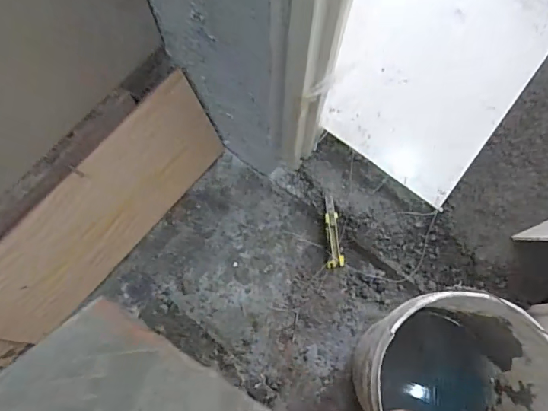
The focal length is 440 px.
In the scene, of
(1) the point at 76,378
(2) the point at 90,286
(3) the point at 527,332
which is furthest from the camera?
(2) the point at 90,286

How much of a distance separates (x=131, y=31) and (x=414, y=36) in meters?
0.661

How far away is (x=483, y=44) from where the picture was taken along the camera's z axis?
1.045m

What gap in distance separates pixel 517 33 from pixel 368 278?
2.285 feet

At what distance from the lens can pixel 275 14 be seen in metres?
0.516

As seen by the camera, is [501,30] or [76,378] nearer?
[76,378]

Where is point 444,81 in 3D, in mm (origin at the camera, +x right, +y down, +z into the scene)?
(400, -291, 1037)

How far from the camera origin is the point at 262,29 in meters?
0.536

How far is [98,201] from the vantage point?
2.857 ft

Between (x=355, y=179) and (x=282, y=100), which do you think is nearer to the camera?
(x=282, y=100)

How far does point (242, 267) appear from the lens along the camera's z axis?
103.4 centimetres

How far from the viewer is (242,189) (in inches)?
42.22

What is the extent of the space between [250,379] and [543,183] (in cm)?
78.2

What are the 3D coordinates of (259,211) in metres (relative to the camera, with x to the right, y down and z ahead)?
(-0.036, 0.016, 1.064)

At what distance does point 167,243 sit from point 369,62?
0.637 m

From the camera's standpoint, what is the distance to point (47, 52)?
0.658 meters

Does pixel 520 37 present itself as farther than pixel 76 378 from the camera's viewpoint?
Yes

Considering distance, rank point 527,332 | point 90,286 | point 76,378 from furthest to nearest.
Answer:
1. point 90,286
2. point 527,332
3. point 76,378

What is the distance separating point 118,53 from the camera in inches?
29.07

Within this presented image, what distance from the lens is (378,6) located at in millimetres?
1037

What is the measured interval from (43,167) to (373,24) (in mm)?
773

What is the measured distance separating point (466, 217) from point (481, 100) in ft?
0.942

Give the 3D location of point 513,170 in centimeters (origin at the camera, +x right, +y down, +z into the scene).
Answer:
(53.5, -7.9, 98.4)
